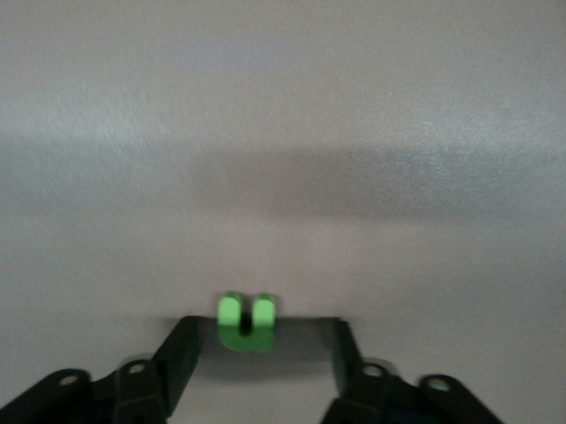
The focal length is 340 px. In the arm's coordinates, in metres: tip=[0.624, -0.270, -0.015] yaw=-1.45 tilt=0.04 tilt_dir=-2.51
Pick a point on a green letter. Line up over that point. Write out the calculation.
Green letter: at (247, 341)
Where the gripper would land: (264, 345)
Offset right in the image ≈ -0.006 m
Offset up in the image ≈ 0.012 m
Image right, in the arm's axes = (cos(yaw), sin(yaw)) = (cos(-1.45), sin(-1.45)) = (0.121, -0.993)
Image up, in the arm's axes = (-sin(yaw), cos(yaw)) = (0.993, 0.121)
Move = offset right × image right + offset up × image up = -0.006 × (0.121, -0.993) + 0.012 × (0.993, 0.121) = (0.011, 0.007) m
Goal = tip + move = (0.624, -0.270) + (0.011, 0.007) = (0.635, -0.263) m
Distance to move = √(0.011² + 0.007²) = 0.013 m
Already lined up (within 0.02 m)? 0.013 < 0.02, so yes
